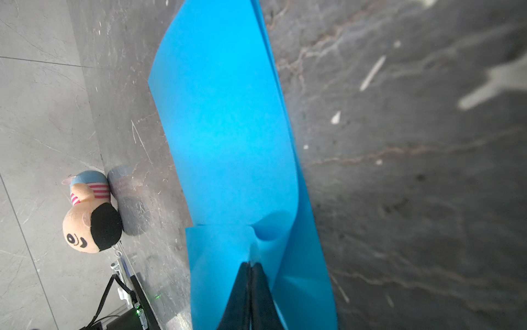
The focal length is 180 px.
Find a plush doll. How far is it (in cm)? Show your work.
Pixel: (92, 226)
Opposite edges: (74, 176), (100, 250)
Span in pixels = sqrt((100 - 74)**2 + (250 - 176)**2) = 78 px
True span ~ 16.3 cm
Distance = focal length * true span / span in pixels = 180 * 16.3 / 78 = 37.6 cm
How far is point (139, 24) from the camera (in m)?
0.14
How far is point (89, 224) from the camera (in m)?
0.37
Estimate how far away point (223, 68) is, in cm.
8.3
